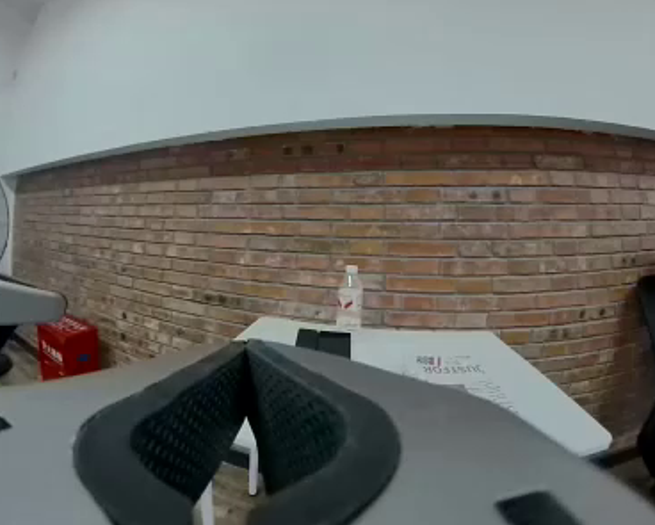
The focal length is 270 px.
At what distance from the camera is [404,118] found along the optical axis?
0.795 m

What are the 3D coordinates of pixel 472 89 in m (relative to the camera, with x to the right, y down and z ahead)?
(0.486, -0.502, 0.734)

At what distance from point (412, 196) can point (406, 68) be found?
419mm

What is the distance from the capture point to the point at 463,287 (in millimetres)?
935

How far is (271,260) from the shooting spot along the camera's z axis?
99.5 cm

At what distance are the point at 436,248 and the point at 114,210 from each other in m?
1.455

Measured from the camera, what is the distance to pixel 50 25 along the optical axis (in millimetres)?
861

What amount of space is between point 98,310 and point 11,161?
1461 mm

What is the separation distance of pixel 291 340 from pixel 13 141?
8.013 feet

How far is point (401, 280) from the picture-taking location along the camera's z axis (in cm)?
95.3

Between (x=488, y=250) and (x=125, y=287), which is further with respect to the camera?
(x=125, y=287)

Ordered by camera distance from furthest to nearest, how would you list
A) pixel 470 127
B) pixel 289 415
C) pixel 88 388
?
pixel 470 127 > pixel 289 415 > pixel 88 388

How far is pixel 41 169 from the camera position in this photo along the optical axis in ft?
3.663

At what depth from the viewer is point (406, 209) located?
36.61 inches

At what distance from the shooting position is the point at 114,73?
836 millimetres

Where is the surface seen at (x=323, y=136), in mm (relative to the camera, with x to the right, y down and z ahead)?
(0, -458, 929)

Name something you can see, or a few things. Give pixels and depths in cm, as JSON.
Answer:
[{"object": "telephone", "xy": [321, 342], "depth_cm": 60.7}]

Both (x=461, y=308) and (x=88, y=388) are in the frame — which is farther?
(x=461, y=308)
